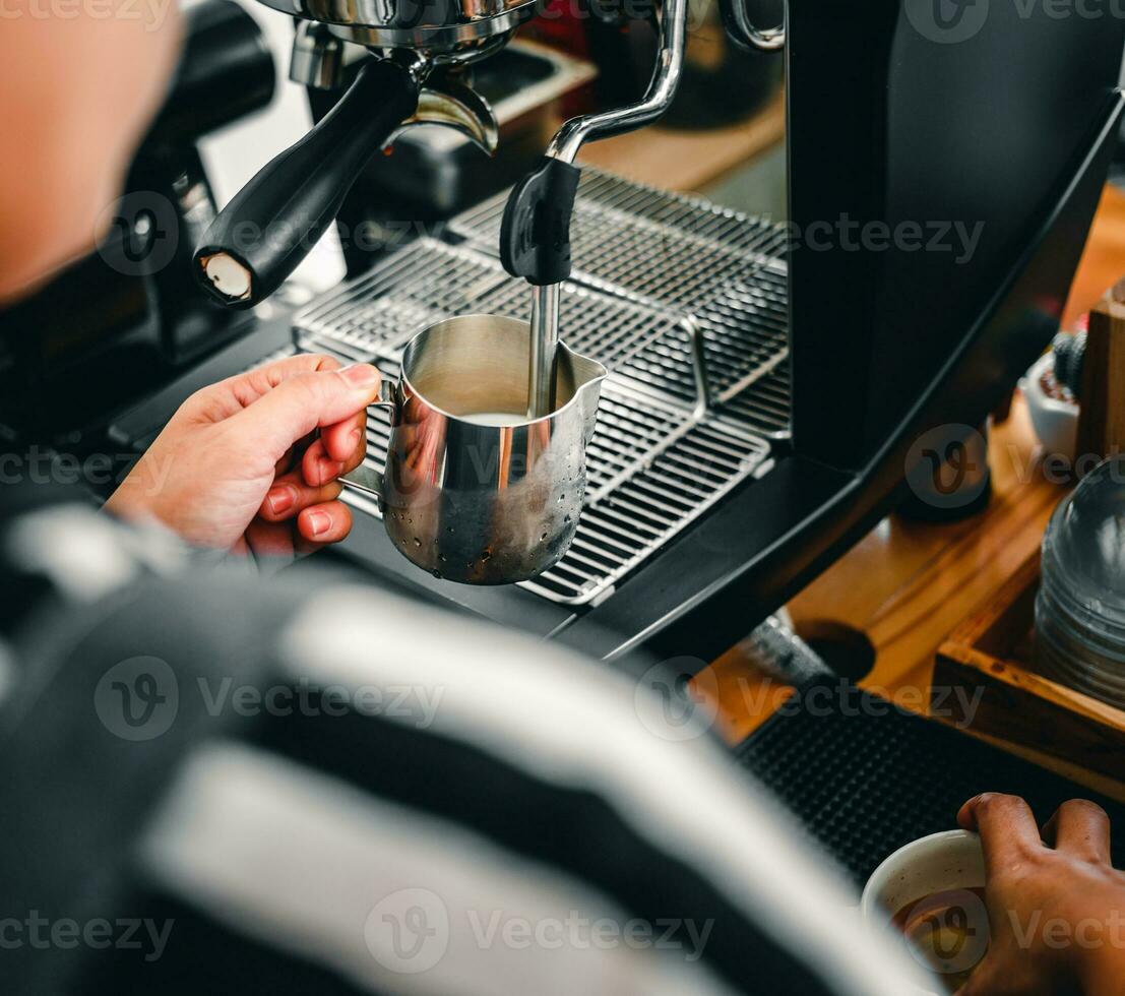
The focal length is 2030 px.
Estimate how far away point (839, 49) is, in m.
0.998
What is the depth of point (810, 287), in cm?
108.2
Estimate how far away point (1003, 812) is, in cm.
91.6
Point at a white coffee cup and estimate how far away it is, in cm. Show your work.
Location: (928, 881)
Opposite edges: (910, 843), (969, 969)
Span in pixels = √((969 − 910)² + (969 − 843)²) = 139 px
Actual span ≈ 6.4 cm
Depth = focal length × actual span / span in pixels = 2030 × 6.4 / 139 = 93.5 cm
